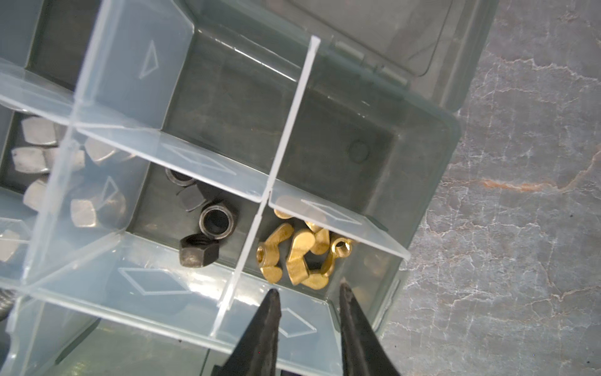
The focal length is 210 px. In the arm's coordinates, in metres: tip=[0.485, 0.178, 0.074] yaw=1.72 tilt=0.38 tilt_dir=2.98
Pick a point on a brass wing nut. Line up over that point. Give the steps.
Brass wing nut: at (268, 249)
Where the gripper would land: (303, 259)
Gap right in the image ≈ -0.023 m
Gap up in the image ≈ 0.006 m
Image right, in the arm's axes = (cos(yaw), sin(yaw)) = (cos(1.72), sin(1.72)) = (-0.149, 0.989)
Image up, in the arm's axes = (-sin(yaw), cos(yaw)) = (-0.989, -0.149)
Move = gap right × image right + gap up × image up = -0.023 × (-0.149, 0.989) + 0.006 × (-0.989, -0.149) = (-0.003, -0.024) m
Target = tip + move = (0.485, 0.178) + (-0.003, -0.024) = (0.482, 0.154) m
Length of the move = √((-0.003)² + (-0.024)²) = 0.024 m
Lined up before the move (within 0.02 m)? 0.024 ≥ 0.02, so no
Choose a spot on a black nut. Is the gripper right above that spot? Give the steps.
Black nut: at (199, 248)
Where the gripper would land: (303, 259)
Gap right in the image ≈ -0.062 m
Gap up in the image ≈ 0.011 m
Image right, in the arm's axes = (cos(yaw), sin(yaw)) = (cos(1.72), sin(1.72)) = (-0.149, 0.989)
Image up, in the arm's axes = (-sin(yaw), cos(yaw)) = (-0.989, -0.149)
Move = gap right × image right + gap up × image up = -0.062 × (-0.149, 0.989) + 0.011 × (-0.989, -0.149) = (-0.002, -0.063) m
Target = tip + move = (0.485, 0.178) + (-0.002, -0.063) = (0.483, 0.115) m
Length of the move = √((-0.002)² + (-0.063)²) = 0.063 m
Lined up (within 0.02 m)? 0.063 ≥ 0.02, so no
